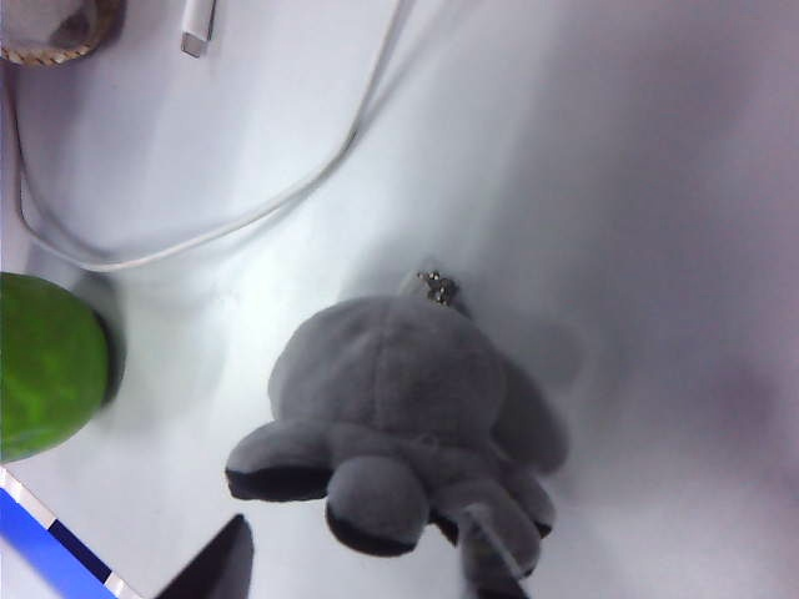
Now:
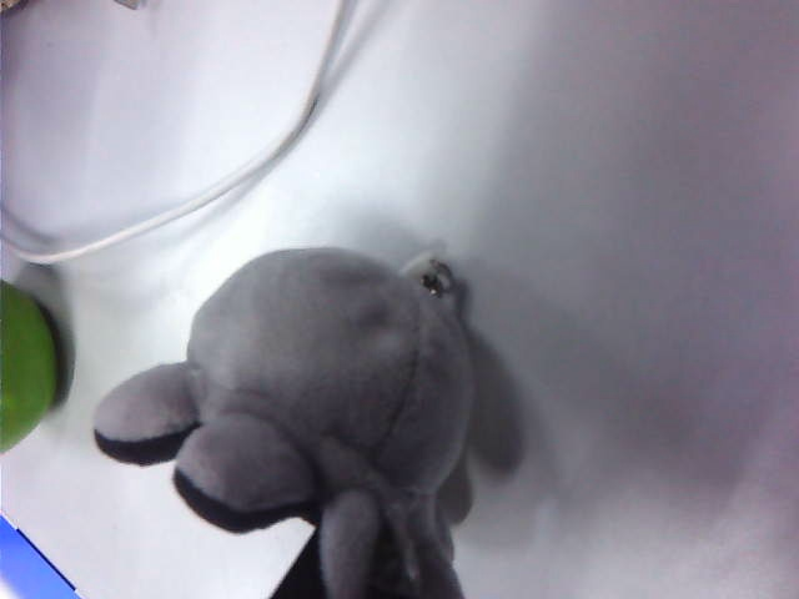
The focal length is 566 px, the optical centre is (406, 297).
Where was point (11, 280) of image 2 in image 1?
[71, 288]
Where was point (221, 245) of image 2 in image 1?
[269, 254]
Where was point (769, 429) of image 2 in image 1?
[722, 386]
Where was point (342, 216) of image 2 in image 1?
[376, 227]
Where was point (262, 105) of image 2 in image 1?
[308, 137]
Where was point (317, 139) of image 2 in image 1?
[356, 164]
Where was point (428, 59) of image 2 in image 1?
[450, 101]
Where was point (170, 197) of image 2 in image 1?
[223, 214]
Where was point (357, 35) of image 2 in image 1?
[391, 82]
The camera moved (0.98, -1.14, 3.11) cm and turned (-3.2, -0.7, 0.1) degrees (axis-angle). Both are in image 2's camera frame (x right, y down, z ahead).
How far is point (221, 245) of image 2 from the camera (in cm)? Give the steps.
Same point in image 1: (269, 254)
Lens distortion: small
Corrected for the turn = (269, 254) rotated by (3.2, 0.7, -0.1) degrees = (275, 222)
Parallax in x = 275 - 221 = 54 px
Pixels from centre = 275 - 406 = -131 px
Depth = (focal length * move right - pixels from centre * move ahead) / parallax = (566 * 0.98 - (-131) * 3.11) / 54 = (554.68 - (-407.41)) / 54 = 962.09 / 54 = 17.8 cm
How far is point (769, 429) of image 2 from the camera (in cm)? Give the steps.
Same point in image 1: (722, 386)
Lens distortion: small
Corrected for the turn = (722, 386) rotated by (3.2, 0.7, -0.1) degrees = (729, 354)
Parallax in y = 354 - 429 = -75 px
Pixels from centre = 354 - 297 = 57 px
Depth = (focal length * move down - pixels from centre * move ahead) / parallax = (566 * (-1.14) - 57 * 3.11) / (-75) = (-645.24 - 177.27) / (-75) = -822.51 / (-75) = 11.0 cm
